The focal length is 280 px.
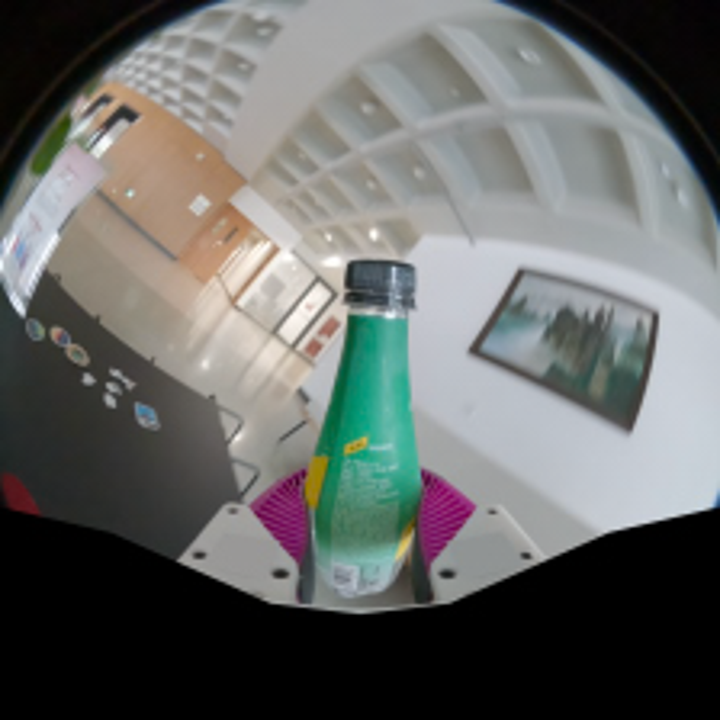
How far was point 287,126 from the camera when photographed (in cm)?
289.1

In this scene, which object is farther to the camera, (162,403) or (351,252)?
(351,252)

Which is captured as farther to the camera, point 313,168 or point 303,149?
point 313,168

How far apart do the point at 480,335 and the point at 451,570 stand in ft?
8.321

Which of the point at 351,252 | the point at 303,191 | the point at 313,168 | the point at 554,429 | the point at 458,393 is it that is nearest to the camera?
the point at 554,429

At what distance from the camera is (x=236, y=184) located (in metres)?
5.363

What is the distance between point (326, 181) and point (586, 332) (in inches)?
195.19

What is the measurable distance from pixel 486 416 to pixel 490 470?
1.438 feet

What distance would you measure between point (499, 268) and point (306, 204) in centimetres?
472.5

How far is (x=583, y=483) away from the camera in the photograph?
108.6 centimetres

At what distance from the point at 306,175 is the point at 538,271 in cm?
449.5

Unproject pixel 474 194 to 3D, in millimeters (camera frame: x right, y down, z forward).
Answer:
(1336, -1933, 2687)

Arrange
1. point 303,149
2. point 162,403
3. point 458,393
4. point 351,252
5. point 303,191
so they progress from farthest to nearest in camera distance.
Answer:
point 351,252, point 303,191, point 303,149, point 458,393, point 162,403

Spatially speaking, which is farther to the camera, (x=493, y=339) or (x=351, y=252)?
(x=351, y=252)

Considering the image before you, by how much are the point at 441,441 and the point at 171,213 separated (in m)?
6.920

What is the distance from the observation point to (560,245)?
83.87 inches

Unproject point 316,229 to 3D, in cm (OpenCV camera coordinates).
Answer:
(-108.7, -322.4, 644.5)

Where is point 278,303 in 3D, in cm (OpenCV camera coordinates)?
(-202.1, -136.4, 663.8)

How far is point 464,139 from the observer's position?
6.785 ft

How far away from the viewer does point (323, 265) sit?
22.737 feet

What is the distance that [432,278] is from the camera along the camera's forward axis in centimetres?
325.5

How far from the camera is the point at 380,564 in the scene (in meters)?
0.110

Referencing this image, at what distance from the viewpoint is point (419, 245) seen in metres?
3.893
